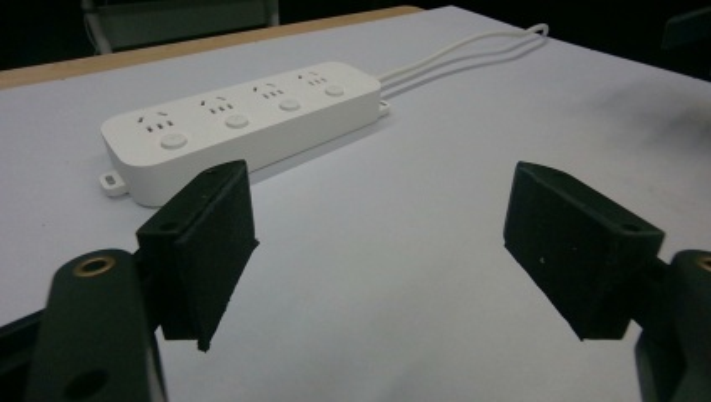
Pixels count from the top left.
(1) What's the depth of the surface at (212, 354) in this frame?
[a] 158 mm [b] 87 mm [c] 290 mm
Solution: a
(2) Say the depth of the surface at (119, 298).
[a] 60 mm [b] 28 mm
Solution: a
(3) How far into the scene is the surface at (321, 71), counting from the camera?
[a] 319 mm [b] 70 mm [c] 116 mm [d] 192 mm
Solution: a
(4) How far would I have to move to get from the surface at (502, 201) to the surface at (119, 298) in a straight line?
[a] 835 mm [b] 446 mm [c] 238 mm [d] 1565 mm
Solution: c
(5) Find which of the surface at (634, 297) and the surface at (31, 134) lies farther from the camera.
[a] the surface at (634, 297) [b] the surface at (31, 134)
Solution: b
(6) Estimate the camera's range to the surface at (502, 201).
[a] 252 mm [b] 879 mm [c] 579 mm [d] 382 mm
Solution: a
